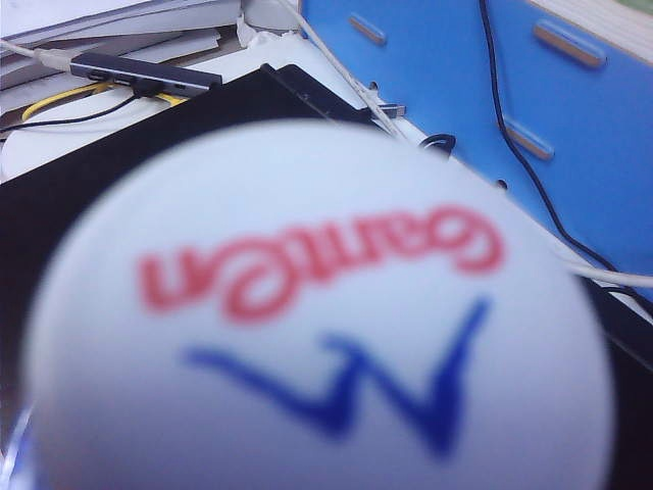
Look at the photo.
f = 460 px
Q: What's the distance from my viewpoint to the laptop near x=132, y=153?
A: Approx. 287 millimetres.
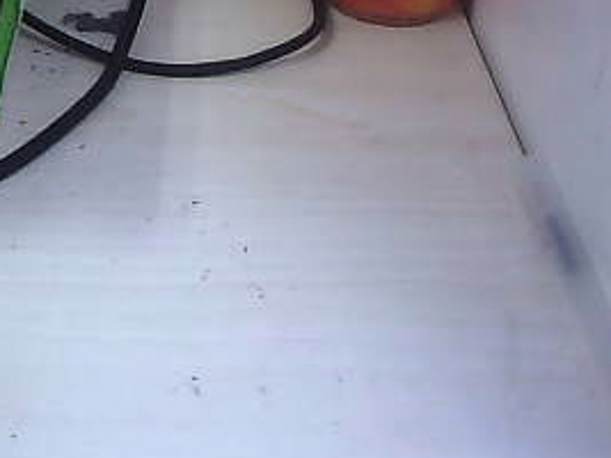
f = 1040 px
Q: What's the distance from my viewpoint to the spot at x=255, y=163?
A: Approx. 365 millimetres.
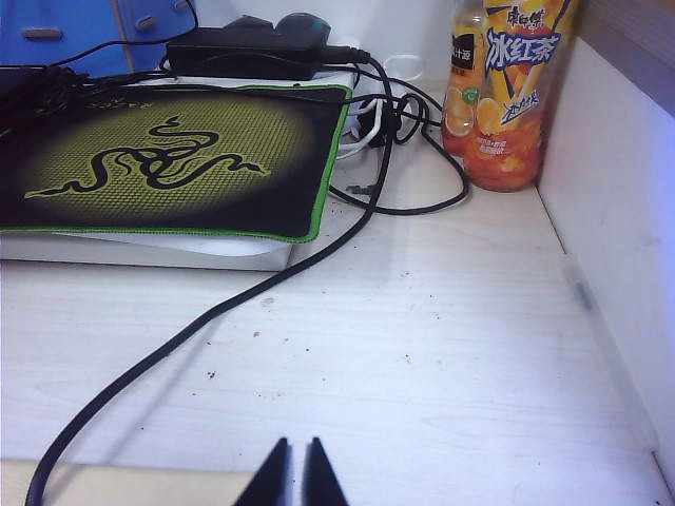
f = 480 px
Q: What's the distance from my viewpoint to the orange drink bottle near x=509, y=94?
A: Approx. 386 millimetres.
